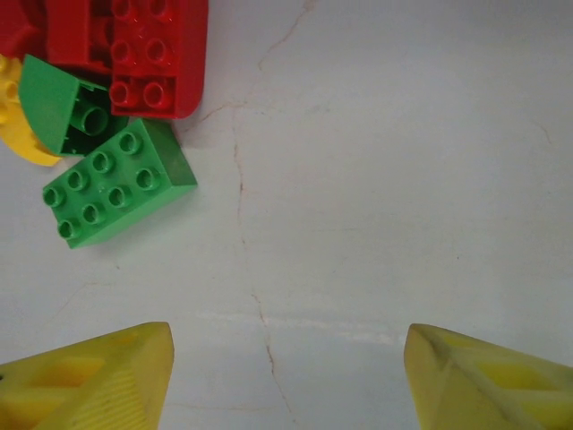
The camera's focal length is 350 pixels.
From the camera's view, which of left or right makes the statement 'the green lego @ <66, 107> lies to the ___ of the long red lego @ <159, 38>' untrue?
Answer: right
To check whether a tray fits between them, you run a ruler from the green lego @ <66, 107> toward the long red lego @ <159, 38>. Which way in the picture does it point, right or left?
Answer: right
To get closer to the small green studded plastic brick @ <138, 172>, which way should the gripper slide sideways in the camera's view, right or left?
Answer: left
Which way, left or right, should the small green studded plastic brick @ <138, 172> be pushed, as seen from the camera, to bring it to the middle of the picture?
Answer: right
